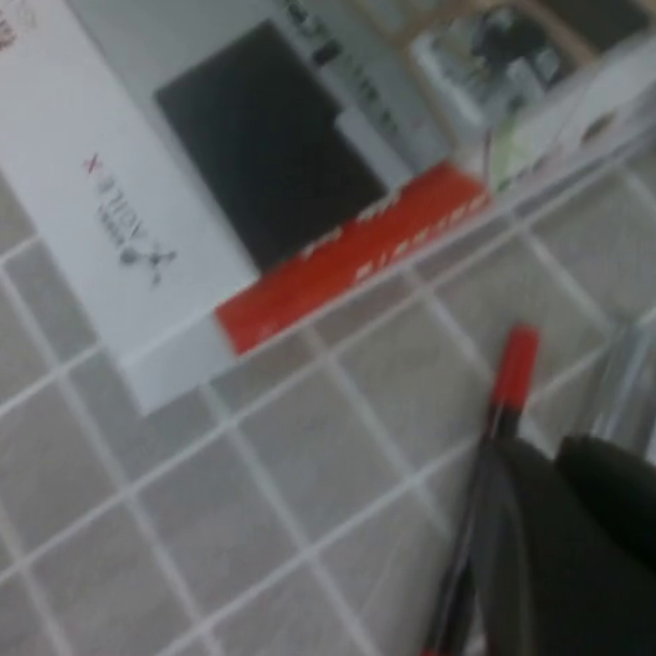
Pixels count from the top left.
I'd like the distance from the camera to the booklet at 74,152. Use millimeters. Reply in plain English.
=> In this image, the depth of the booklet at 74,152 is roughly 291 millimeters.
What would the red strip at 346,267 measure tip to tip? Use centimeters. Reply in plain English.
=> The real-world length of the red strip at 346,267 comes to approximately 9.8 centimeters.
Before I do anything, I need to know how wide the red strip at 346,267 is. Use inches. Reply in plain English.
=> In reality, the red strip at 346,267 is 0.8 inches wide.
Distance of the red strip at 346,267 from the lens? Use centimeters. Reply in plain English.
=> The camera is separated from the red strip at 346,267 by 27.0 centimeters.
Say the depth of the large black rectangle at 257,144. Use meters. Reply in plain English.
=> In camera coordinates, the large black rectangle at 257,144 has a depth of 0.282 meters.
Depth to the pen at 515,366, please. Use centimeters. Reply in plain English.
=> In camera coordinates, the pen at 515,366 has a depth of 26.8 centimeters.
